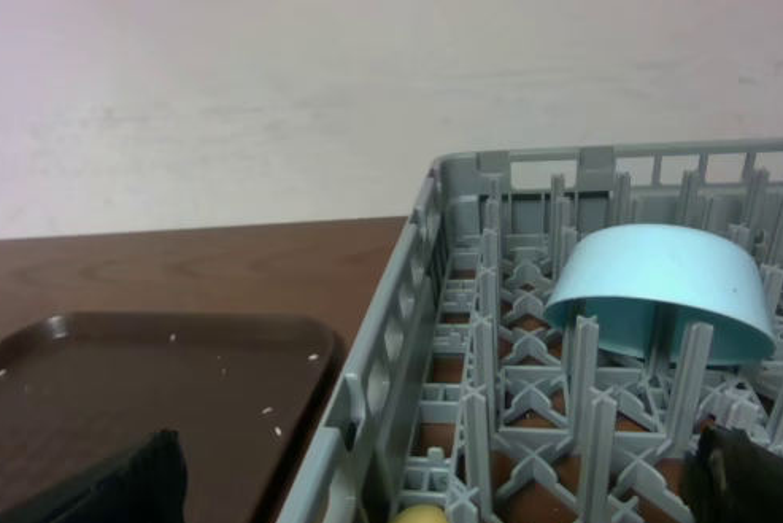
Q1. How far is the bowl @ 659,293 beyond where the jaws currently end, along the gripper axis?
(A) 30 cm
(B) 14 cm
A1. (B)

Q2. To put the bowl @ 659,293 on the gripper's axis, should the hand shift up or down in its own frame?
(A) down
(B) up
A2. (A)

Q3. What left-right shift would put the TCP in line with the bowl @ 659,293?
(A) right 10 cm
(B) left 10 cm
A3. (A)

